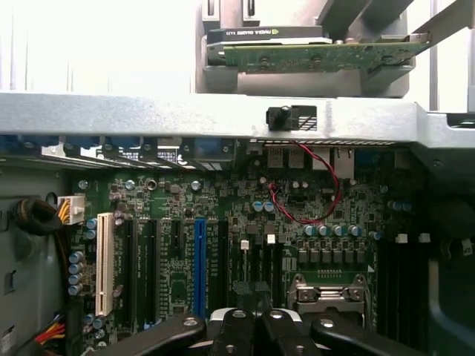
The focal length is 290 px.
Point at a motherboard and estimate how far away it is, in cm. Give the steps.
Pixel: (172, 242)
Opposite edges: (76, 256), (407, 232)
Apparent size = √((407 − 76)² + (256 − 232)²) = 332 px
True size ≈ 29.6 cm
Depth = focal length × true size / apparent size = 290 × 29.6 / 332 = 25.9 cm
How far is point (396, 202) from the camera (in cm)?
25.9
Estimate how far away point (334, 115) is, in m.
0.11
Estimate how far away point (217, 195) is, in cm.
26.3
